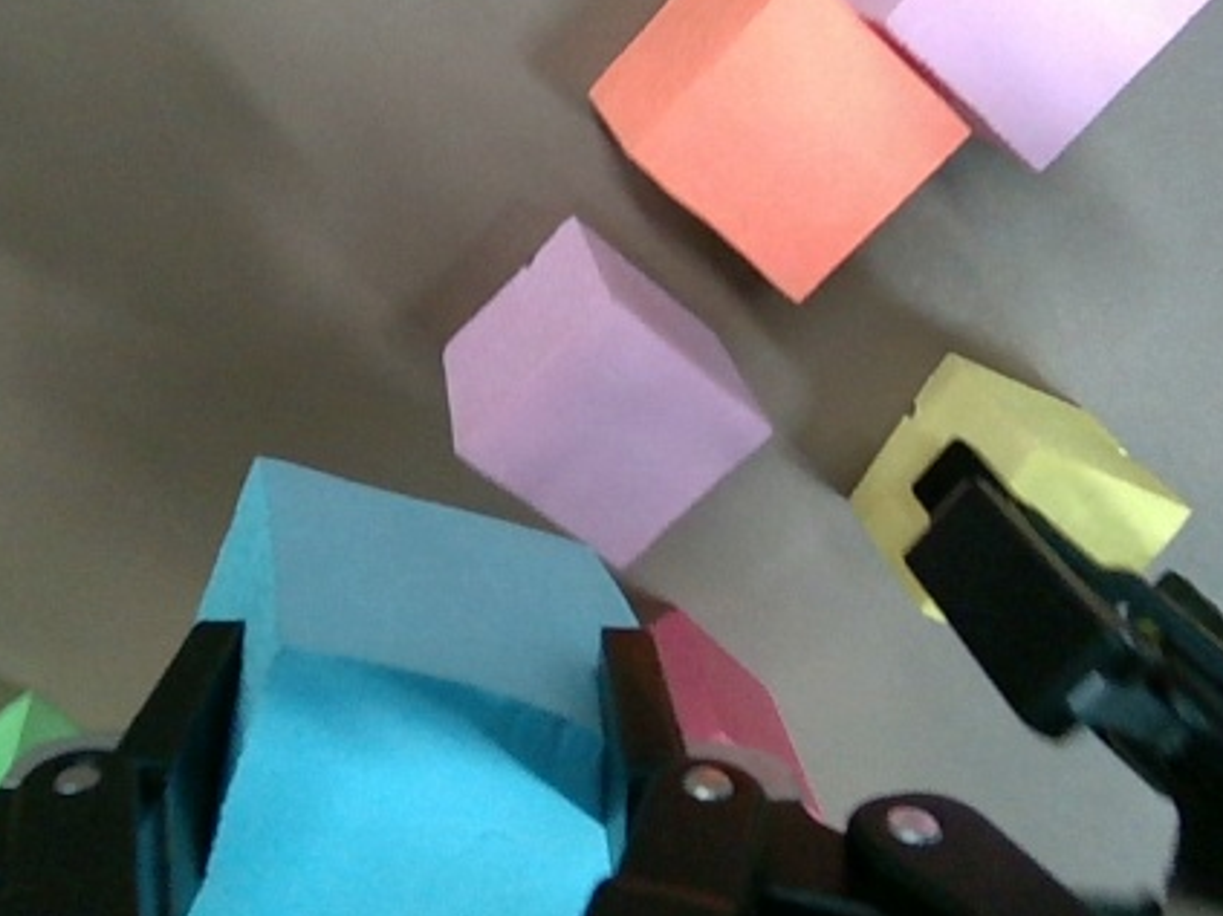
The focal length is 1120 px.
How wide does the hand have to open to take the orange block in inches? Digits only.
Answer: 3.2
